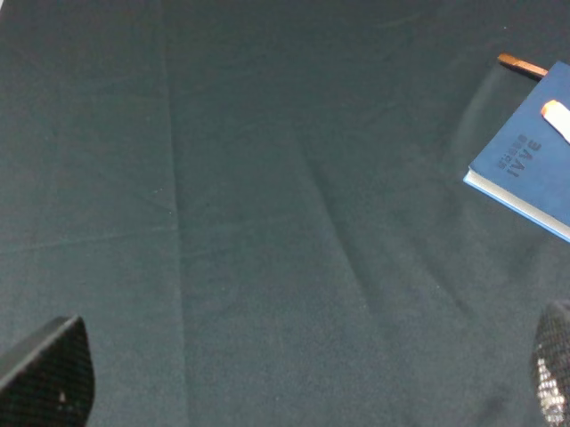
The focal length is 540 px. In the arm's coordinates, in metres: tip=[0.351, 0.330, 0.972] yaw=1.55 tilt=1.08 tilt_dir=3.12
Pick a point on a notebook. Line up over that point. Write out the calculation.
Notebook: at (534, 170)
Going straight down, the gripper lands: below the image
Gap right in the image ≈ 0.188 m
Gap up in the image ≈ 0.238 m
Image right, in the arm's axes = (cos(yaw), sin(yaw)) = (cos(1.55), sin(1.55)) = (0.021, 1.000)
Image up, in the arm's axes = (-sin(yaw), cos(yaw)) = (-1.000, 0.021)
Move = gap right * image right + gap up * image up = 0.188 * (0.021, 1.000) + 0.238 * (-1.000, 0.021) = (-0.234, 0.193) m
Goal = tip + move = (0.351, 0.330) + (-0.234, 0.193) = (0.117, 0.523) m
Distance to move = sqrt((-0.234)^2 + 0.193^2) = 0.303 m
Lined up already (within 0.02 m)? 0.303 >= 0.02, so no
